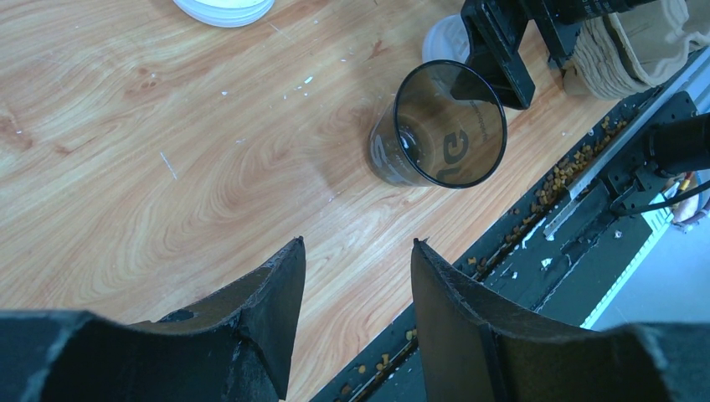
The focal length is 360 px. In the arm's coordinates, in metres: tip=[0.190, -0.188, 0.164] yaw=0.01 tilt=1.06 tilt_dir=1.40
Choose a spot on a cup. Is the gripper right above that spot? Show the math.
Cup: at (439, 131)
Going straight down, the gripper lands at: (300, 250)
Error right in the image: about 0.112 m
Error up in the image: about 0.104 m
Image right, in the arm's axes = (cos(yaw), sin(yaw)) = (cos(0.01), sin(0.01)) = (1.000, 0.010)
Image up, in the arm's axes = (-sin(yaw), cos(yaw)) = (-0.010, 1.000)
Move = error right * image right + error up * image up = 0.112 * (1.000, 0.010) + 0.104 * (-0.010, 1.000) = (0.111, 0.105) m
New position = tip + move = (0.190, -0.188) + (0.111, 0.105) = (0.301, -0.083) m
Distance to move = sqrt(0.111^2 + 0.105^2) = 0.153 m
Lined up (within 0.02 m)? 0.153 >= 0.02, so no
